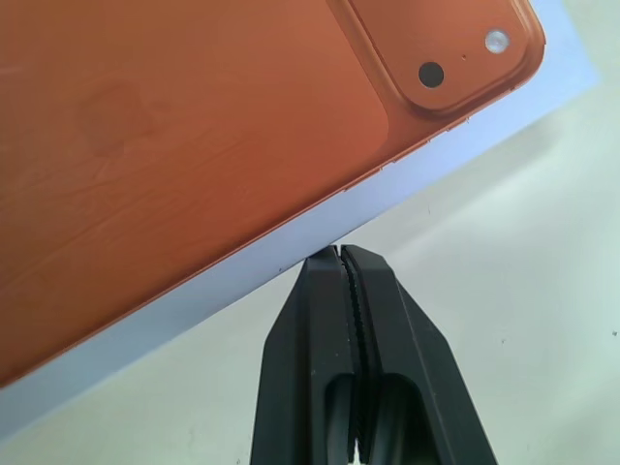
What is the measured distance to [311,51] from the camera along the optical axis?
9.5 cm

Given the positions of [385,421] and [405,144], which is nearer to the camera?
[385,421]

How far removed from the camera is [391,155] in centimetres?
9.6

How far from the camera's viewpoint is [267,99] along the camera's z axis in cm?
9.5

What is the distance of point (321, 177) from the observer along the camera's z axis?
96 mm

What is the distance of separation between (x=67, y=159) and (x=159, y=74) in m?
0.030

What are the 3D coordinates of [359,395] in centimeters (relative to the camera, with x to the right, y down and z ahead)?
(0.9, 2.7, 6.3)

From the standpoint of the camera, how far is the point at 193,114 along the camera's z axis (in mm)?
94

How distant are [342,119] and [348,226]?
0.027 meters

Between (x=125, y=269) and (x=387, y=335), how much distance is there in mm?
65

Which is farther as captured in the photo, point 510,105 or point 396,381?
point 510,105

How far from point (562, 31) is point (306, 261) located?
89 millimetres

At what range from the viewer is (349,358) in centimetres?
6.1

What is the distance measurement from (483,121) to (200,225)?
0.244ft

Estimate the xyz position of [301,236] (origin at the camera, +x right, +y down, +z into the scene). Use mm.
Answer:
(-1, 1, 90)

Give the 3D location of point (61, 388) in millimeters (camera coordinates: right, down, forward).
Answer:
(-56, 36, 87)

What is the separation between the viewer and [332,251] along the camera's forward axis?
0.095 metres

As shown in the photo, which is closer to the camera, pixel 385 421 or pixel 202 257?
pixel 385 421

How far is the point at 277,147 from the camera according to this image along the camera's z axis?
0.312 ft

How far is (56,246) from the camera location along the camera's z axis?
0.303 ft

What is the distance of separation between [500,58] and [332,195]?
5.3 cm
